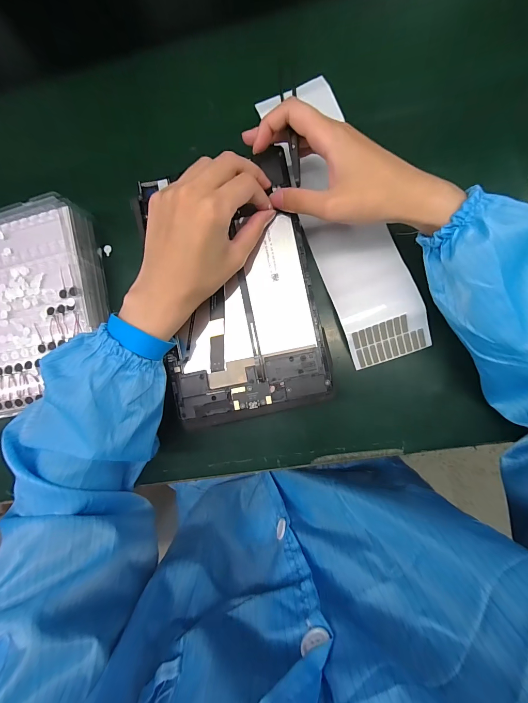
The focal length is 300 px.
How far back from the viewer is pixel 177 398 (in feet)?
0.960

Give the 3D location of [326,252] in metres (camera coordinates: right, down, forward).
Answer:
(0.068, -0.107, 0.322)

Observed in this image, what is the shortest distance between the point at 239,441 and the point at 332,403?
0.360 feet

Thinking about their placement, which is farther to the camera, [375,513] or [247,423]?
[247,423]

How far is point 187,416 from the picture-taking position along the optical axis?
293 mm

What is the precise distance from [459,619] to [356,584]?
71 mm

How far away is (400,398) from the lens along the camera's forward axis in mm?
314

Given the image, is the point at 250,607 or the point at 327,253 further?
the point at 327,253

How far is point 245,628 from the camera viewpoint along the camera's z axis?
22.2cm

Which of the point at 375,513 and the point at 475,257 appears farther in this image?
the point at 375,513

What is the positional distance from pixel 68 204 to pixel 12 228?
6.9 cm

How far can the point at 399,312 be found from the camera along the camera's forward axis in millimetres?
294

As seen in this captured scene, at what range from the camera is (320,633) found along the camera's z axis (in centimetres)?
19.7

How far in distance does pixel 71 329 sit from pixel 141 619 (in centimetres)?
27.1

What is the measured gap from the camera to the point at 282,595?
235 mm

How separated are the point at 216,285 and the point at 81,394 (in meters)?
0.137

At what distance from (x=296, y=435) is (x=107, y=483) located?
195 mm

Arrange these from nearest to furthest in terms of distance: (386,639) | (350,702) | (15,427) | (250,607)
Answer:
(350,702), (386,639), (250,607), (15,427)

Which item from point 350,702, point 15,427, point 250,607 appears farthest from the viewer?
point 15,427

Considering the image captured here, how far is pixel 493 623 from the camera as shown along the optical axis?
0.172 m

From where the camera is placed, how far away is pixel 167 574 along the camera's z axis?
28.8 centimetres

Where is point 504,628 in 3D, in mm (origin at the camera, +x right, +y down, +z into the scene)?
(136, 156, 168)

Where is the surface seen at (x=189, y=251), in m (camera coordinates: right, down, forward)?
(-0.057, -0.077, 0.229)
